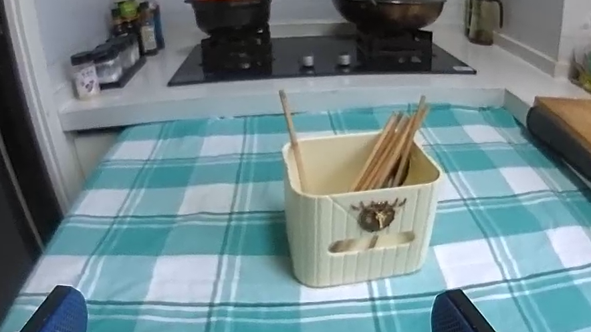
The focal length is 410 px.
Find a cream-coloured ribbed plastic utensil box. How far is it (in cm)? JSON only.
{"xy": [373, 233], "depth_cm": 40.2}
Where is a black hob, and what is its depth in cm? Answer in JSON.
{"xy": [247, 55], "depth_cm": 102.2}
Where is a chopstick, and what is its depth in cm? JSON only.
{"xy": [295, 145], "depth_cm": 47.4}
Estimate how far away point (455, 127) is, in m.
0.749
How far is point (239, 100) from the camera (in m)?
0.831
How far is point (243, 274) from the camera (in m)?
0.465
